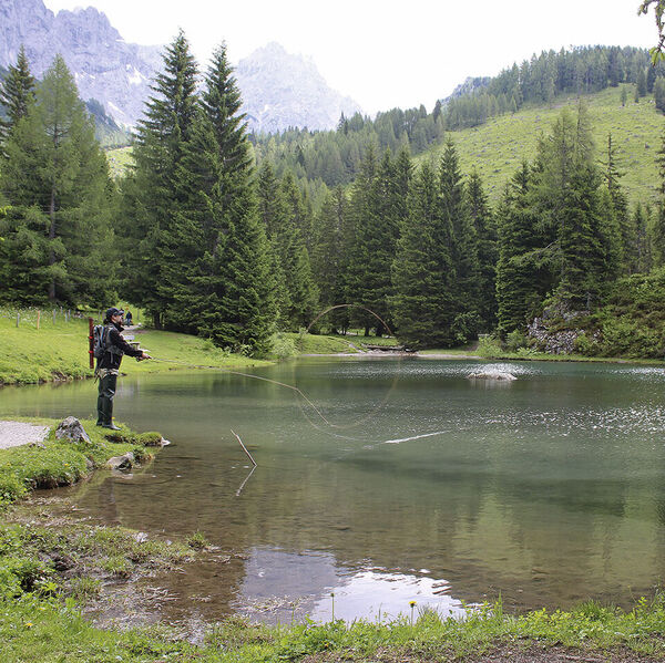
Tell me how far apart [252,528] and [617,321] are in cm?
4865

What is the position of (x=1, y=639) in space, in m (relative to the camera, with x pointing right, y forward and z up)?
(-2.34, 4.28, -2.18)

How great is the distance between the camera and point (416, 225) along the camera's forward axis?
68.4 metres

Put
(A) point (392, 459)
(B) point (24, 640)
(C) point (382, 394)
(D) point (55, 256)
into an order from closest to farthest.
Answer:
(B) point (24, 640) < (A) point (392, 459) < (C) point (382, 394) < (D) point (55, 256)

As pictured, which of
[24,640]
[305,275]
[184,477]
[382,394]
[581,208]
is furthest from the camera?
[305,275]

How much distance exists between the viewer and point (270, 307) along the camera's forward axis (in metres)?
48.6

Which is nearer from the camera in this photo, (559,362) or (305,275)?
(559,362)

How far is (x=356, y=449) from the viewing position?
47.8 ft

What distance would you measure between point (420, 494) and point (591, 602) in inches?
188

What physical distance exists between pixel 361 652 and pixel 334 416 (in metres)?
15.7

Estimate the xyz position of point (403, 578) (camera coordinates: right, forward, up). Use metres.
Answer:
(0.78, 6.64, -2.71)

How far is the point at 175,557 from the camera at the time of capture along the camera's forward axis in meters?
6.95

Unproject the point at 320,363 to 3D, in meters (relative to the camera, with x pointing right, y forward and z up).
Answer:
(-0.94, 48.84, -2.59)

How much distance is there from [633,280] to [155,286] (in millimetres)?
41022

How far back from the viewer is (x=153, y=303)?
4897cm

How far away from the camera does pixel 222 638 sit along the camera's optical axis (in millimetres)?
4902

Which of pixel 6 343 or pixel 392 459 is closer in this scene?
pixel 392 459

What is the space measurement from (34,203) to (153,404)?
28713 mm

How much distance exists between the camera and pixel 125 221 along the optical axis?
50.6 metres

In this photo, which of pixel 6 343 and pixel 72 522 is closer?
pixel 72 522

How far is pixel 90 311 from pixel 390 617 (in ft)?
159

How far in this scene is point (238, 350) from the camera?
1820 inches

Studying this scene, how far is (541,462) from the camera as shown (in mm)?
13195
